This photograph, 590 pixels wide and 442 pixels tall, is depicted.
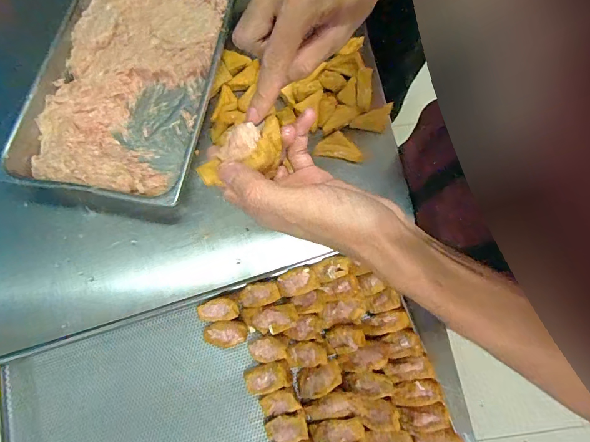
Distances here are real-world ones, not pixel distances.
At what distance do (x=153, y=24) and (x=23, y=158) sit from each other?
1.185ft

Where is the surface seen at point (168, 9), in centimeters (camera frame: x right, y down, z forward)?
(-26.1, -43.7, 70.6)

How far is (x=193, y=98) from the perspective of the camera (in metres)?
0.691

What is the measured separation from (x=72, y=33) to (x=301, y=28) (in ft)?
2.264

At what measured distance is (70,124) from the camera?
0.638 metres

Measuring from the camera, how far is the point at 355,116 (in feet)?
2.185

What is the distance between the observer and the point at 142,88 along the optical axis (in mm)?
708

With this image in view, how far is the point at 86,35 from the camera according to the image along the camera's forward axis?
694 millimetres

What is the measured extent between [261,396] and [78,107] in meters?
0.607

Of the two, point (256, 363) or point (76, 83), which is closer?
point (256, 363)

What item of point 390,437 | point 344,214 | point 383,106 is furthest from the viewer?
point 383,106

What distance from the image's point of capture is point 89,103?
66.0 centimetres

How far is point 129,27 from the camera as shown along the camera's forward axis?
696 mm

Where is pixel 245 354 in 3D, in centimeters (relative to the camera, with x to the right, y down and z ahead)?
(-7.9, 20.7, 57.1)

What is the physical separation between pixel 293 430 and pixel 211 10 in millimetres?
751

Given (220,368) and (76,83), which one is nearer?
(220,368)

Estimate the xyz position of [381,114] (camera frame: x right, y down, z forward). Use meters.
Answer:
(0.160, -0.200, 0.670)

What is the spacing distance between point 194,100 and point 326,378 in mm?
544

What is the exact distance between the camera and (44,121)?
647 millimetres

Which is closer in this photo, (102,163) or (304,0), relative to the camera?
(304,0)

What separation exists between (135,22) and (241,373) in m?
0.701

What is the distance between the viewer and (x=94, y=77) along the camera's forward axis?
0.676 m

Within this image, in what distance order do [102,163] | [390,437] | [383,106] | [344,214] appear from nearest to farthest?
[344,214] → [390,437] → [102,163] → [383,106]
